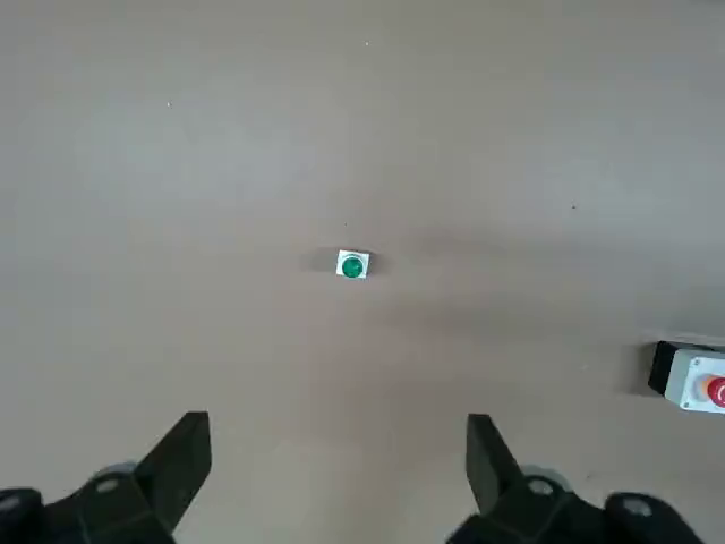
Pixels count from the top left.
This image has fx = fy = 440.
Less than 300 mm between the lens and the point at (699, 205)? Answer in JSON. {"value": false}
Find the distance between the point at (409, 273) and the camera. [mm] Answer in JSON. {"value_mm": 587}
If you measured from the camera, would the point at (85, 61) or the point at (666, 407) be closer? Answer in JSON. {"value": "point at (85, 61)"}
